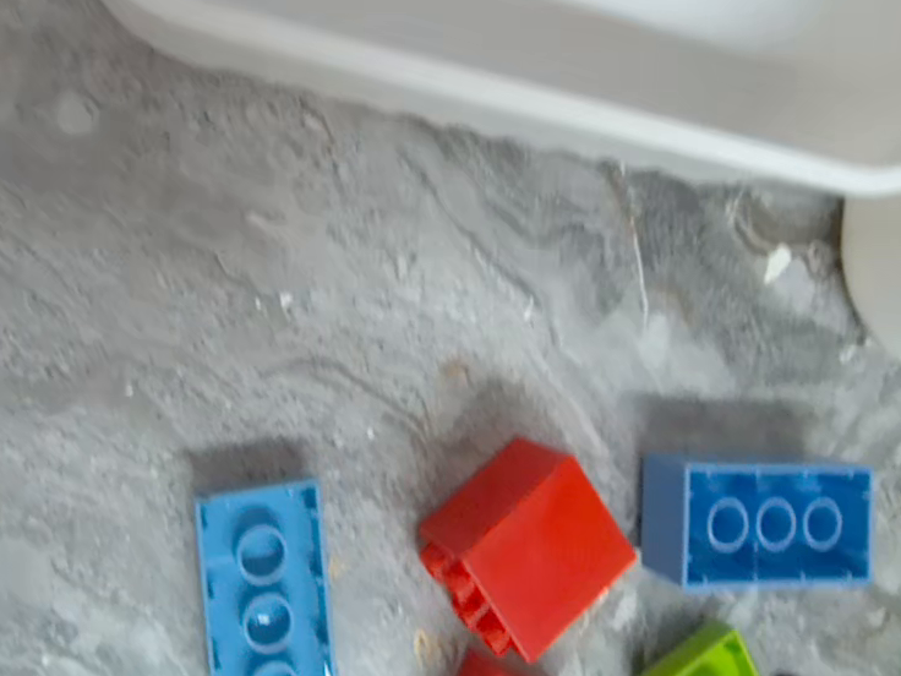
0.8 in wide hole, the red lego at [524, 548] pass or not
Answer:
No.
What distance separates the blue lego brick at [262, 527] from the camera?
Answer:
8.1 in.
What's the distance from my viewpoint to the red lego at [524, 548]?
Answer:
7.9 in.
